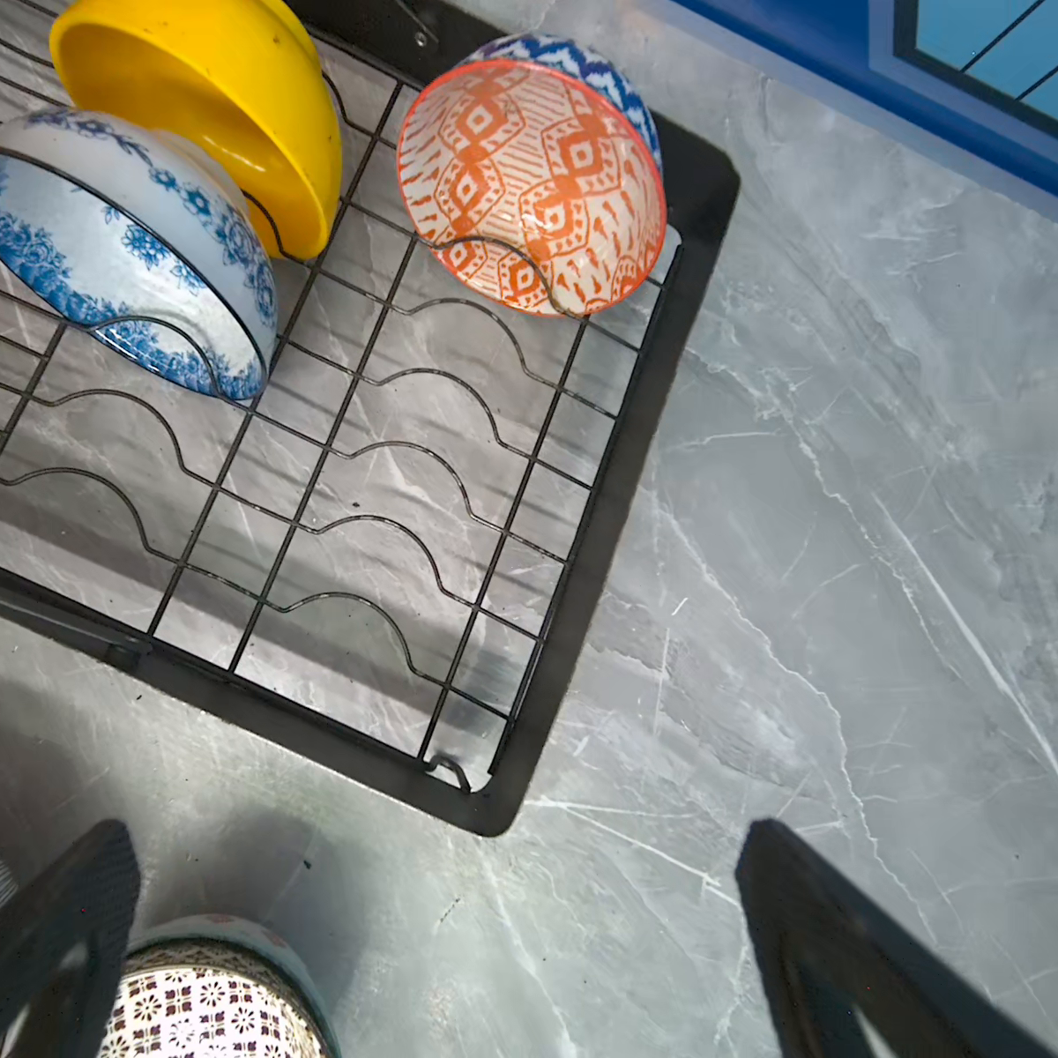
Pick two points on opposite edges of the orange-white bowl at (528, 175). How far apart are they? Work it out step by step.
True size ≈ 10.9 cm
Edge pixels: (435, 255), (646, 108)
Apparent size = √((646 − 435)² + (255 − 108)²) = 257 px
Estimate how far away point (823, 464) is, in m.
0.326
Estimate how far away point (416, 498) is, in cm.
29.6
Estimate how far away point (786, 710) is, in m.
0.309
